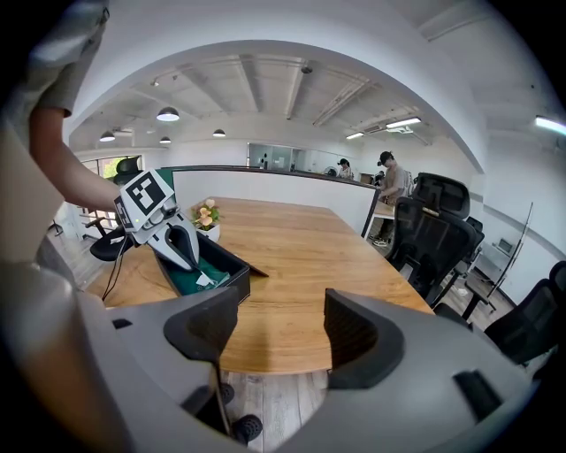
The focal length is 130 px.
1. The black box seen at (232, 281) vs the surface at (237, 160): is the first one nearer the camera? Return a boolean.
true
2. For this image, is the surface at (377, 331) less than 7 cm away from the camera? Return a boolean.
true
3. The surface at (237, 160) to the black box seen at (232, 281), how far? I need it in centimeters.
625 cm
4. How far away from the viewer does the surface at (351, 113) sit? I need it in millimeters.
3778 mm
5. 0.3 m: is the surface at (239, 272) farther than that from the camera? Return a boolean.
false
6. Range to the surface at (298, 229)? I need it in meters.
0.66 m
